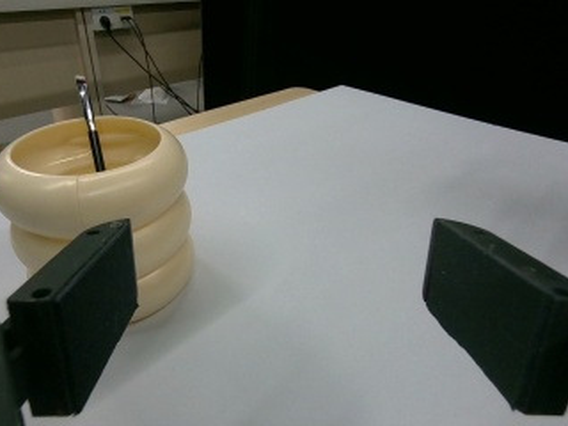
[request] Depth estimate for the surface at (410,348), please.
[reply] 23.1 centimeters
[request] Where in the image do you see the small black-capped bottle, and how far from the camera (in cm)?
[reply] not in frame
